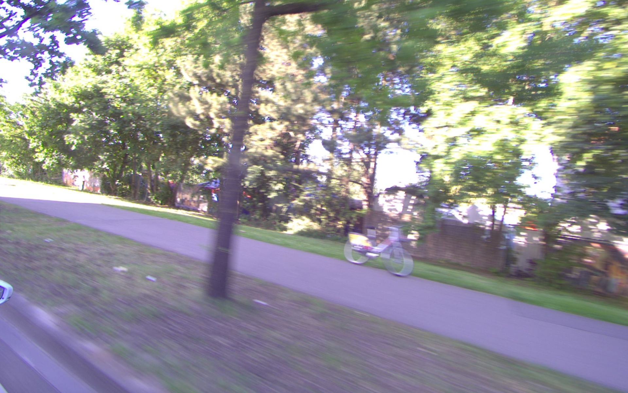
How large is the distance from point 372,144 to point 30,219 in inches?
401

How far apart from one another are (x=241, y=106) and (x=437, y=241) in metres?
12.5

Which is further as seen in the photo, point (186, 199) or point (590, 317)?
point (186, 199)

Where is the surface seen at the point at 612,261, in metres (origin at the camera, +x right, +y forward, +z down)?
(10.34, 11.24, 1.87)

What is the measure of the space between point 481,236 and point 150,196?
894 inches

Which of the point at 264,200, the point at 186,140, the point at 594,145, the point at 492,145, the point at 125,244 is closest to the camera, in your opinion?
the point at 125,244

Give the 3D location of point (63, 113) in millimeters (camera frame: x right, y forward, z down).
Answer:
(-15755, 20181, -5535)

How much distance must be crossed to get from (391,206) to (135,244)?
46.4 feet

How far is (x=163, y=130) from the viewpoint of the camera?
1674cm

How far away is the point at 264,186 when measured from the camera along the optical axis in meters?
19.3

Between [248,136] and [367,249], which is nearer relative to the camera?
[248,136]

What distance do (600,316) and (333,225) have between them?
506 inches

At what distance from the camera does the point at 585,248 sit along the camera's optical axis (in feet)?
38.3

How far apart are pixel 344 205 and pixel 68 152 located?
25.8m

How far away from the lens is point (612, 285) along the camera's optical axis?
1120cm

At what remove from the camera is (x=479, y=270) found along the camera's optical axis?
43.0 ft

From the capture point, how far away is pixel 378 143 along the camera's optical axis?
40.2ft

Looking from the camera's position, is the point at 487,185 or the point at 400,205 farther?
the point at 400,205

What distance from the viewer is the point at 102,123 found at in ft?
64.2

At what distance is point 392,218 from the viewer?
1526 centimetres

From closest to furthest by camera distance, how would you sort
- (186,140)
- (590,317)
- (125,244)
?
(590,317)
(125,244)
(186,140)

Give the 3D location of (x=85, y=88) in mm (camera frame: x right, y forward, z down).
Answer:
(-14023, 19681, -6835)

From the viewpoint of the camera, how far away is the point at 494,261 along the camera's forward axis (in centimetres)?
1303
